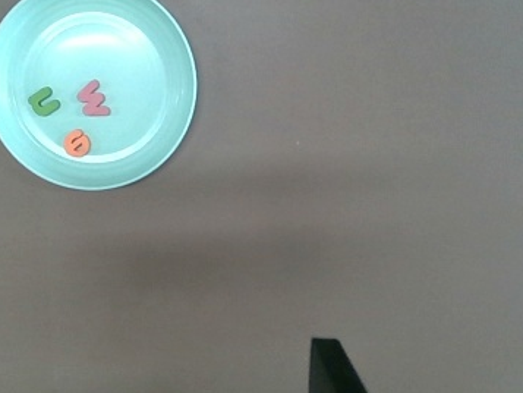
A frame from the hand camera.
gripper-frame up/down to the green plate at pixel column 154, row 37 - 11.6 cm up
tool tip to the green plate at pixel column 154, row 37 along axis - 39.3 cm
